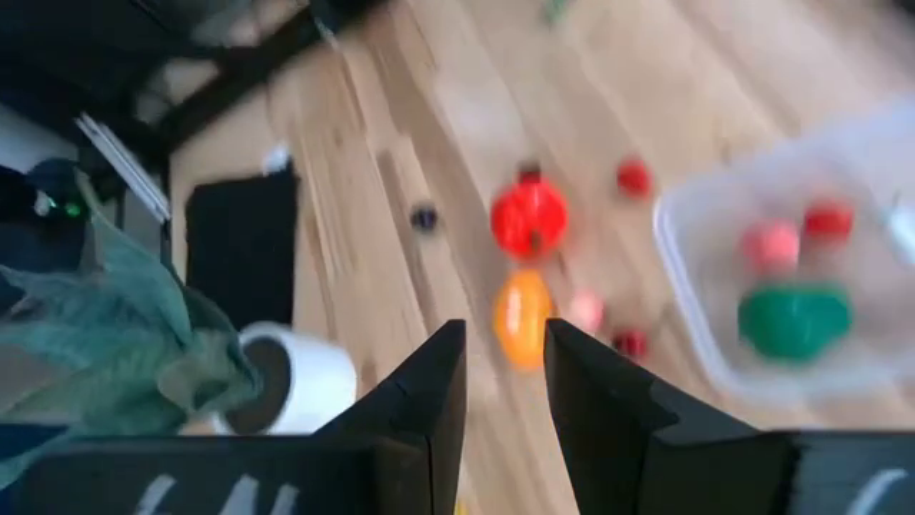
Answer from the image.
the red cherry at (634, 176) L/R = Right
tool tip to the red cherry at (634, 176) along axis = 25 centimeters
